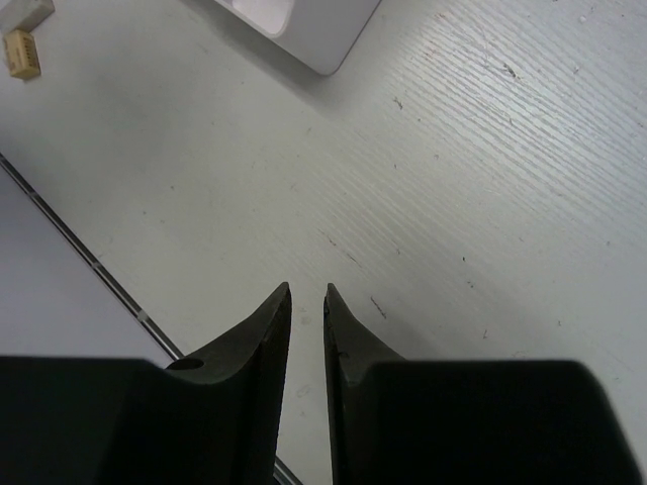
What's the depth to pixel (26, 343)?
[a] 0.202 m [b] 0.387 m
Answer: [b] 0.387 m
the depth at pixel (287, 248)?
[a] 0.465 m [b] 0.271 m
Answer: [b] 0.271 m
How far away from the viewer does pixel (557, 111) sit?
[a] 0.349 m [b] 0.205 m
Answer: [b] 0.205 m
Relative to pixel (506, 223), how far back does pixel (234, 177) sit?
[a] 0.060 m [b] 0.042 m [c] 0.030 m [d] 0.084 m
Answer: [a] 0.060 m
Given 0.3 m, is pixel (518, 246) nearer the camera than that?
[a] Yes [b] No
Answer: [a] Yes
Please verify whether the lens is less than 0.1 m from pixel (523, 282).
[a] No [b] Yes
Answer: [a] No
